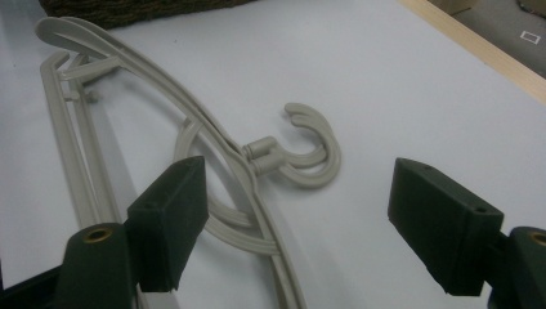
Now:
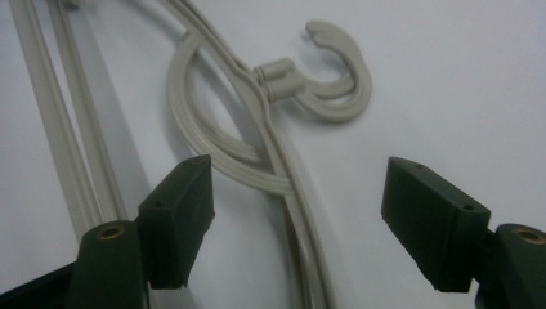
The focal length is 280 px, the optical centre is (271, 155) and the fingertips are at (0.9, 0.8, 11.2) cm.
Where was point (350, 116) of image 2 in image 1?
[325, 182]
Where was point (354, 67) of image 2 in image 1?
[326, 140]
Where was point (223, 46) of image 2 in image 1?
[216, 129]
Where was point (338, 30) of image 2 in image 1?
[310, 110]
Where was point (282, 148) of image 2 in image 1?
[268, 214]
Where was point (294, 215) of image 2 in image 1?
[280, 273]
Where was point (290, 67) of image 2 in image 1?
[273, 144]
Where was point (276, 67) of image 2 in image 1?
[261, 144]
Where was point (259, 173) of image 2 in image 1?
[249, 237]
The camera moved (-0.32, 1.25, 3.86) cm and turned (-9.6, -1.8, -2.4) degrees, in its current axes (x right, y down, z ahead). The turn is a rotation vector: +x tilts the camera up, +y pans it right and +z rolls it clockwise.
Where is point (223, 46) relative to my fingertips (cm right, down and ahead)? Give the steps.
Same point in image 1: (216, 129)
Lens distortion: small
Without the rotation = (216, 129) rotated by (9.6, 1.8, 2.4) degrees = (226, 79)
Parallax in y = 79 - 46 = 33 px
Pixels from centre = 79 - 155 = -76 px
Depth = (focal length * move down - pixels from centre * move ahead) / parallax = (280 * 1.25 - (-76) * 3.86) / 33 = (350 - (-293.36)) / 33 = 643.36 / 33 = 19.5 cm
Right of the camera = (x - centre x) * depth / focal length = (223 - 271) * 19.5 / 280 = -3.3 cm
Down from the camera = (y - centre y) * depth / focal length = (46 - 155) * 19.5 / 280 = -7.6 cm
Offset = (right, down, depth) - fingertips = (-3.3, -7.6, 19.5) - (0.9, 0.8, 11.2) = (-4.2, -8.4, 8.3) cm
Would the fingertips close on that exact spot? no
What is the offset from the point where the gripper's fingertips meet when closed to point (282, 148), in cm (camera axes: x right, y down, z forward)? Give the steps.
Same point in image 1: (268, 214)
Lens distortion: small
Without the rotation = (268, 214) rotated by (9.6, 1.8, 2.4) degrees = (275, 166)
Parallax in y = 166 - 148 = 18 px
Pixels from centre = 166 - 155 = 11 px
Depth = (focal length * move down - pixels from centre * move ahead) / parallax = (280 * 1.25 - 11 * 3.86) / 18 = (350 - 42.46) / 18 = 307.54 / 18 = 17.1 cm
Right of the camera = (x - centre x) * depth / focal length = (282 - 271) * 17.1 / 280 = 0.7 cm
Down from the camera = (y - centre y) * depth / focal length = (148 - 155) * 17.1 / 280 = -0.4 cm
Offset = (right, down, depth) - fingertips = (0.7, -0.4, 17.1) - (0.9, 0.8, 11.2) = (-0.2, -1.2, 5.9) cm
Would the fingertips close on that exact spot? no
